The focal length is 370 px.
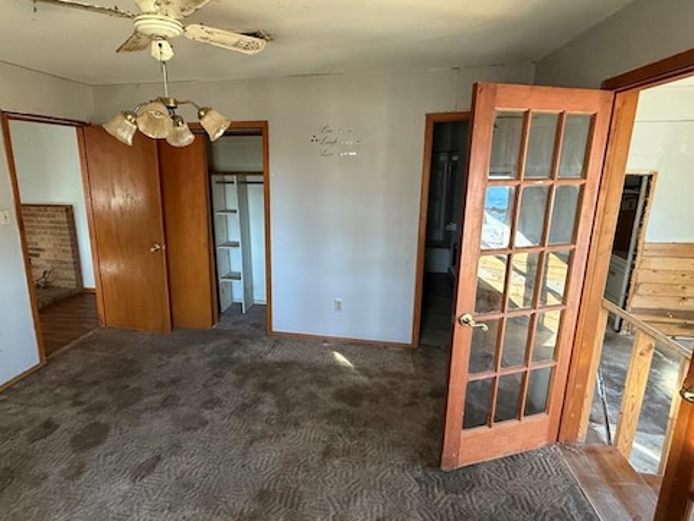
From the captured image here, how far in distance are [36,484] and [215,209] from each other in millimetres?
2719

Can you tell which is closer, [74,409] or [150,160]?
[74,409]

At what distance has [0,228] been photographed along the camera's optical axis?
98.3 inches

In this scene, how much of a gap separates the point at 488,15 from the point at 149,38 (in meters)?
1.62

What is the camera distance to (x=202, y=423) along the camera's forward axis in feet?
7.81

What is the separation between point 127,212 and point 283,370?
2.08m

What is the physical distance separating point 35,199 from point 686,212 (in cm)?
728

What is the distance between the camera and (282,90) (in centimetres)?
305

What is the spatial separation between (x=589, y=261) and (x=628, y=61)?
97cm

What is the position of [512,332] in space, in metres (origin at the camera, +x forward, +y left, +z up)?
(2.11, -0.86, -0.38)

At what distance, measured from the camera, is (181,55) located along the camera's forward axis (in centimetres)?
234

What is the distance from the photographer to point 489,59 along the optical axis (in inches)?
107

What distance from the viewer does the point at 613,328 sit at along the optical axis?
16.0 feet

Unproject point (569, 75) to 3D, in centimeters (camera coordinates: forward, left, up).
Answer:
(233, -131, 112)

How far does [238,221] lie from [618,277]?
167 inches

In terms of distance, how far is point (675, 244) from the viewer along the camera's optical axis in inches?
161

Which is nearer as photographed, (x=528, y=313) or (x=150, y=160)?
(x=528, y=313)

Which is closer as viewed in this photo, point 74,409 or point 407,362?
point 74,409

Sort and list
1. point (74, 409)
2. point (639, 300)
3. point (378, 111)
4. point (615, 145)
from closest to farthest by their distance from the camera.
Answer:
point (615, 145), point (74, 409), point (378, 111), point (639, 300)

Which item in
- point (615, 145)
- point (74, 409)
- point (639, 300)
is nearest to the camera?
point (615, 145)

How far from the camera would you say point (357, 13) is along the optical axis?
5.89ft

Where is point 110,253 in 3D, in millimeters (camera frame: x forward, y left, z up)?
(3453, 2363, 74)

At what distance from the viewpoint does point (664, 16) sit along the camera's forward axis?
159cm
